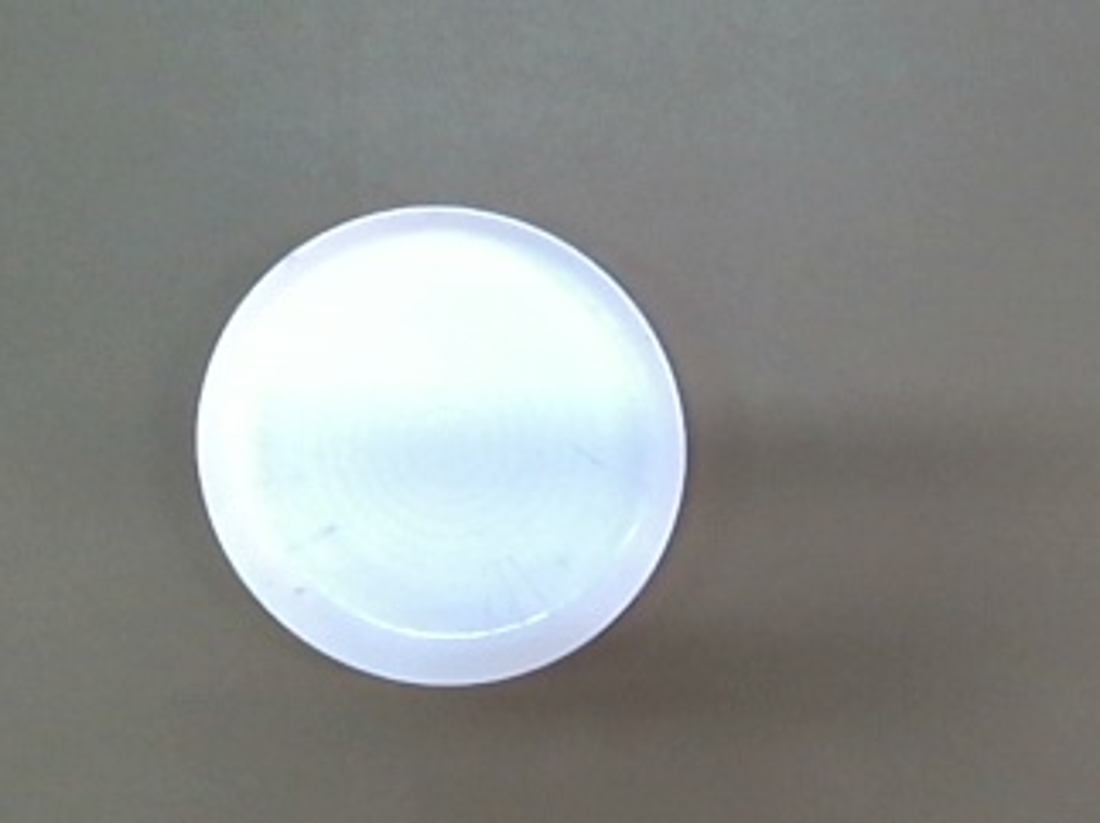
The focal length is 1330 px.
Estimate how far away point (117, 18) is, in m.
0.48
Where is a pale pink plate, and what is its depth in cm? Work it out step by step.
Location: (442, 449)
Edges: (196, 445), (688, 445)
Size in pixels = 688 - 196 = 492 px
Actual size ≈ 18.6 cm
Depth = focal length · actual size / size in pixels = 1330 · 18.6 / 492 = 50.3 cm
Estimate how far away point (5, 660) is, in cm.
53.0
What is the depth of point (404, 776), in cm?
54.4
